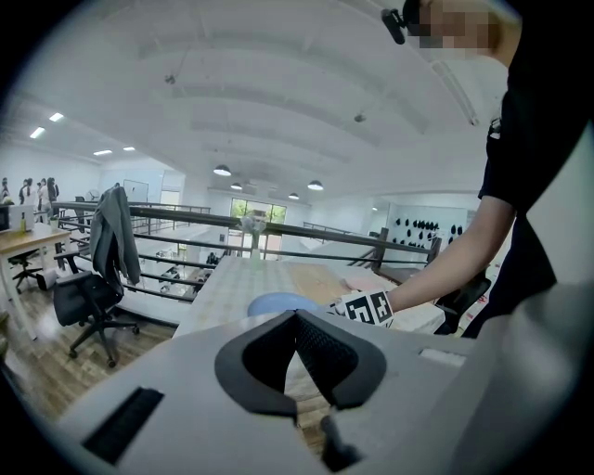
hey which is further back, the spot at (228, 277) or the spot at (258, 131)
the spot at (258, 131)
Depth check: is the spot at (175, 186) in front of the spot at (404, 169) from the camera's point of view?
no
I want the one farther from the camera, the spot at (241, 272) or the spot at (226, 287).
the spot at (241, 272)
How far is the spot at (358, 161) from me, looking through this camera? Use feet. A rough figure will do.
around 13 ft
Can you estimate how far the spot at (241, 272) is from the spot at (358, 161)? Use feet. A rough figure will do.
around 15 ft
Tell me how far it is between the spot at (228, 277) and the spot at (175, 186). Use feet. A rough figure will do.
around 19 ft
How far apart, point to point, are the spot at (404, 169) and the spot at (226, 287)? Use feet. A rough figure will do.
around 13 ft
